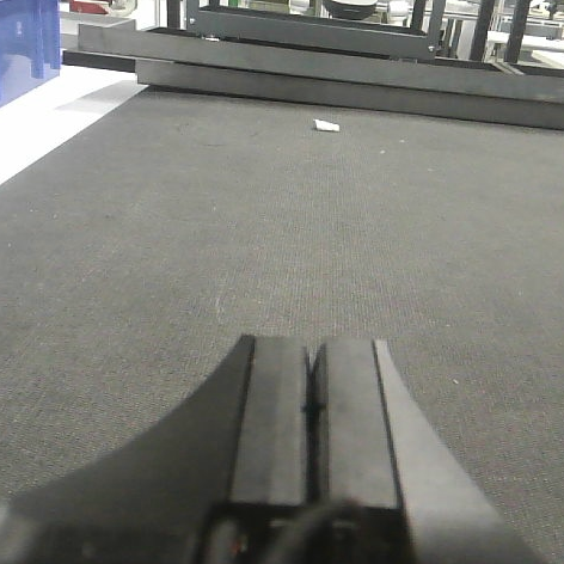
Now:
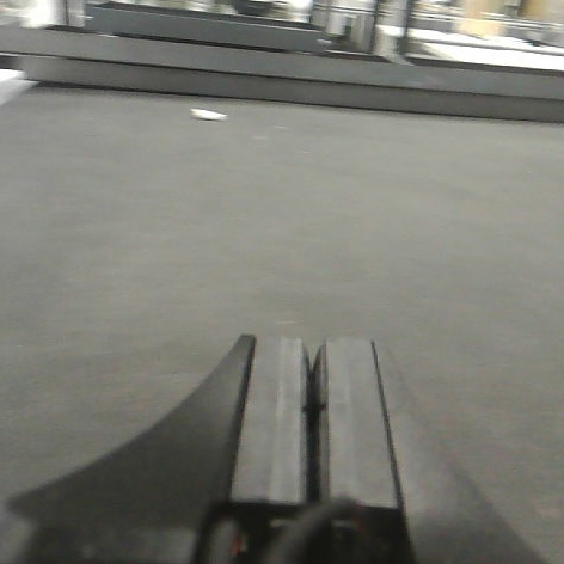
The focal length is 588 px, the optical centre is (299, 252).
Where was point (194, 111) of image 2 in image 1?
[312, 122]
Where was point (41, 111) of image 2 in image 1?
[159, 117]
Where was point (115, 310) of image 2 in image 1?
hidden
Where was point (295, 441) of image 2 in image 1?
moved
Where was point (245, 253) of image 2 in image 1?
[391, 289]
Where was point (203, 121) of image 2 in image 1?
[322, 132]
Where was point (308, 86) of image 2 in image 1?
[428, 96]
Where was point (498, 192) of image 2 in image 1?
out of view
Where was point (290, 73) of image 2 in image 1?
[410, 82]
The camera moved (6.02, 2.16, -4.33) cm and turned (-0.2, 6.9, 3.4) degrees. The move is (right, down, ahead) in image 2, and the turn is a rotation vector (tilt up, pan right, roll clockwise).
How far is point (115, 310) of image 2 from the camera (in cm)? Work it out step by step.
Match in image 1: hidden, so can't triangulate
Depth by eye ≈ 38.3 cm
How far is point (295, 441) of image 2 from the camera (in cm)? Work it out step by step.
Match in image 1: it moved, so can't triangulate
Depth by eye ≈ 8.8 cm
